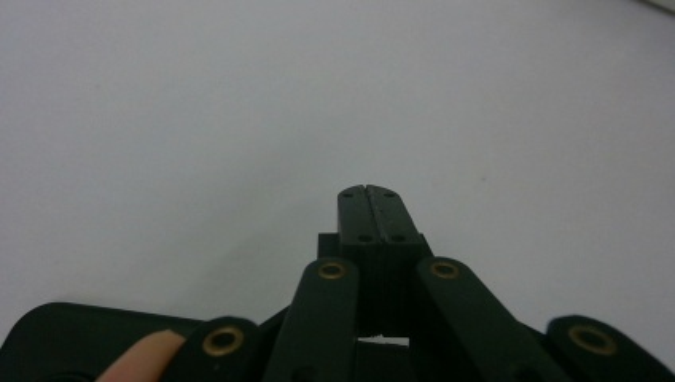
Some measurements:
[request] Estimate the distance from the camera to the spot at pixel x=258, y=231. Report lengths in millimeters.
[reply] 162 millimeters
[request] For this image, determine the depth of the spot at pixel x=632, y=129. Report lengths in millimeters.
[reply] 204 millimeters
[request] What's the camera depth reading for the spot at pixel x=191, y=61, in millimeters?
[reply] 222 millimeters
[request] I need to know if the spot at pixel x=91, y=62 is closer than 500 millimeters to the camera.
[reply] yes
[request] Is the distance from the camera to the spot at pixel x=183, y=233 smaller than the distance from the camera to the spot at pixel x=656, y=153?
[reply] yes
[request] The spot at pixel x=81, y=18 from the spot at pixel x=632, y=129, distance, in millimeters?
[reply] 368 millimeters
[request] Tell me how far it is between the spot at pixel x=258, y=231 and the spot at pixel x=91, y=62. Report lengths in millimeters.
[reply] 166 millimeters
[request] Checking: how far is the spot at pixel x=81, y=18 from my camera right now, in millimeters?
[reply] 242 millimeters
